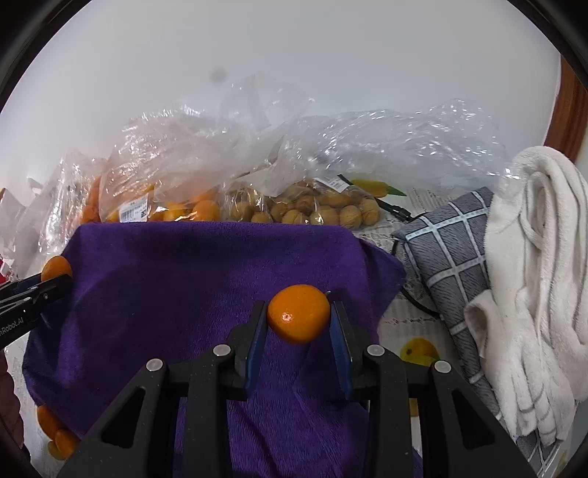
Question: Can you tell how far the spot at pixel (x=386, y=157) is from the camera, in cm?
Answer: approx. 14.9 cm

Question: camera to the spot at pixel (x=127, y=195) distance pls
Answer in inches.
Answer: approx. 8.2 in

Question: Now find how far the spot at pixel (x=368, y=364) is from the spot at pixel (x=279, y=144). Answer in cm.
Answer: approx. 18.7 cm

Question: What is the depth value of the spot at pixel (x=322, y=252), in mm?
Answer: approx. 176 mm

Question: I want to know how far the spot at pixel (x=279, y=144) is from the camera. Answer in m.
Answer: approx. 0.190 m

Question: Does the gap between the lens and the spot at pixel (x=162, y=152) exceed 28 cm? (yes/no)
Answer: no

